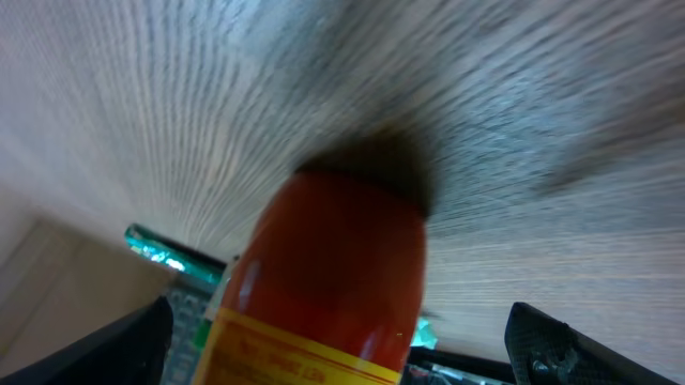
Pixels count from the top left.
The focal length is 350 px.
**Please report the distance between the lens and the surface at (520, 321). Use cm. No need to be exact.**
roughly 9 cm

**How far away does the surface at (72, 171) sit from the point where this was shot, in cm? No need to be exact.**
roughly 25 cm

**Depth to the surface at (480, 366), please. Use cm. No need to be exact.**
roughly 42 cm

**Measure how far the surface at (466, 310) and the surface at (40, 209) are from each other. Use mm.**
roughly 796 mm

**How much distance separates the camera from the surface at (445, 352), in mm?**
roughly 449 mm

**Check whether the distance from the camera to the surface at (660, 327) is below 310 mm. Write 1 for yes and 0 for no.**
1

